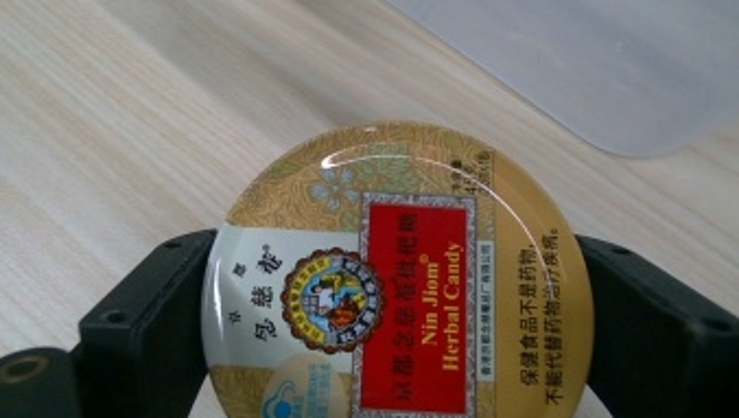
Of the round candy tin at x=399, y=311 and the wooden table at x=42, y=125, the camera is closer to the round candy tin.
Pixel x=320, y=53 lies at roughly 15.6 cm from the camera.
From the lens, pixel x=733, y=360 is about 6.4 cm away.
Measured from the camera, pixel x=200, y=160 is 14.3 cm away.
From the viewpoint of this photo, pixel x=217, y=309 is 7.7 cm away.
The estimated depth of pixel x=394, y=171 from the camera is 8.2 cm.
Pixel x=300, y=193 sits 8.1 cm from the camera.
